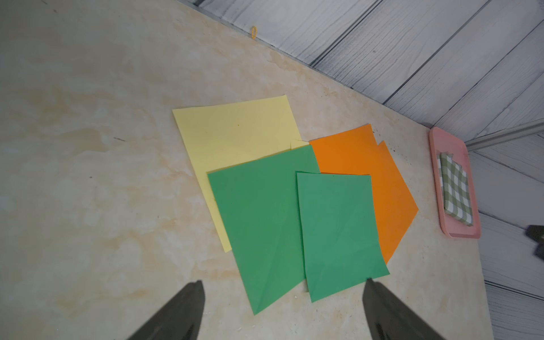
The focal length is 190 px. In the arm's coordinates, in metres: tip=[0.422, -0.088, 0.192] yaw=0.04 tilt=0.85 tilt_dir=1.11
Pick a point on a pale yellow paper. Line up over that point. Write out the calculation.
Pale yellow paper: pixel (229, 133)
Where the gripper would land: (214, 253)
Offset right in the picture ≈ 0.009 m
Offset up in the picture ≈ 0.157 m
Picture right, in the arm's axes = (cos(yaw), sin(yaw)) = (cos(0.04), sin(0.04)) = (0.999, 0.040)
Picture up, in the arm's axes = (-sin(yaw), cos(yaw)) = (-0.040, 0.999)
Move = offset right × picture right + offset up × picture up = 0.009 × (0.999, 0.040) + 0.157 × (-0.040, 0.999) = (0.003, 0.157) m
New position = tip + move = (0.422, -0.088) + (0.003, 0.157) = (0.425, 0.069) m
Distance to move = √(0.003² + 0.157²) = 0.157 m
Lined up already (within 0.02 m)? 0.157 ≥ 0.02, so no
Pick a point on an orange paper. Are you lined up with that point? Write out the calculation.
Orange paper: pixel (348, 152)
Where the gripper would land: (214, 253)
Offset right in the picture ≈ 0.254 m
Offset up in the picture ≈ 0.172 m
Picture right, in the arm's axes = (cos(yaw), sin(yaw)) = (cos(0.04), sin(0.04)) = (0.999, 0.040)
Picture up, in the arm's axes = (-sin(yaw), cos(yaw)) = (-0.040, 0.999)
Move = offset right × picture right + offset up × picture up = 0.254 × (0.999, 0.040) + 0.172 × (-0.040, 0.999) = (0.247, 0.182) m
New position = tip + move = (0.422, -0.088) + (0.247, 0.182) = (0.669, 0.094) m
Distance to move = √(0.247² + 0.182²) = 0.307 m
Lined up (within 0.02 m)? 0.307 ≥ 0.02, so no
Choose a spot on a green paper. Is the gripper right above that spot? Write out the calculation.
Green paper: pixel (342, 252)
Where the gripper would land: (214, 253)
Offset right in the picture ≈ 0.219 m
Offset up in the picture ≈ -0.008 m
Picture right, in the arm's axes = (cos(yaw), sin(yaw)) = (cos(0.04), sin(0.04)) = (0.999, 0.040)
Picture up, in the arm's axes = (-sin(yaw), cos(yaw)) = (-0.040, 0.999)
Move = offset right × picture right + offset up × picture up = 0.219 × (0.999, 0.040) + (-0.008) × (-0.040, 0.999) = (0.219, 0.001) m
New position = tip + move = (0.422, -0.088) + (0.219, 0.001) = (0.641, -0.087) m
Distance to move = √(0.219² + 0.001²) = 0.219 m
Lined up (within 0.02 m)? 0.219 ≥ 0.02, so no
